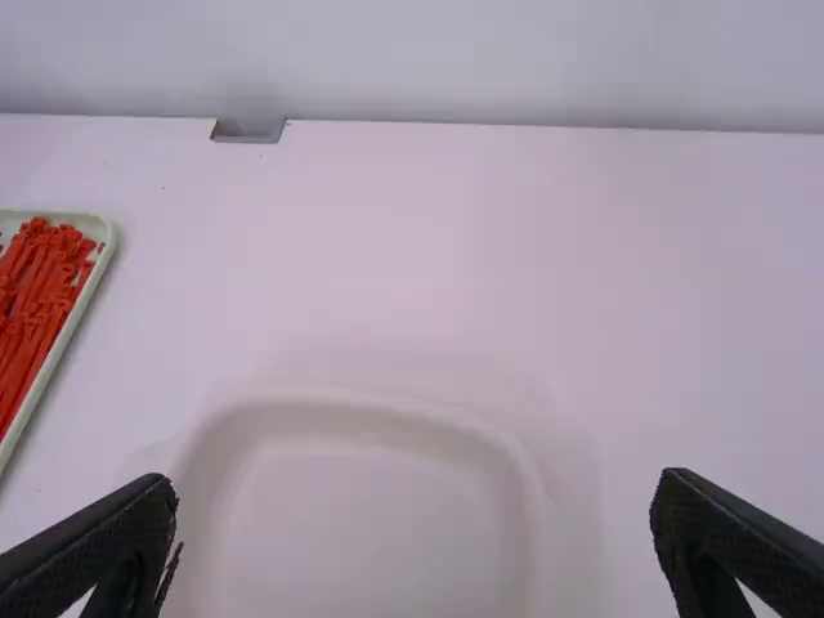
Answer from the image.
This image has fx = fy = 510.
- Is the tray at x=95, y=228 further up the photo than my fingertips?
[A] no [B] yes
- B
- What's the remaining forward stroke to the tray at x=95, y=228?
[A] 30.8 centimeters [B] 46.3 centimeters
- A
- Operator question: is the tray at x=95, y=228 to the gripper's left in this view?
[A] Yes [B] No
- A
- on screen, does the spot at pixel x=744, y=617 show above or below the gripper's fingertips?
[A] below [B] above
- A
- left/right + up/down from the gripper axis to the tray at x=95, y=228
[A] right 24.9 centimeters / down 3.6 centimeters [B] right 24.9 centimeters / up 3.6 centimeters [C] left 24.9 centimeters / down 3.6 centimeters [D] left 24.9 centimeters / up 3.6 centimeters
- C
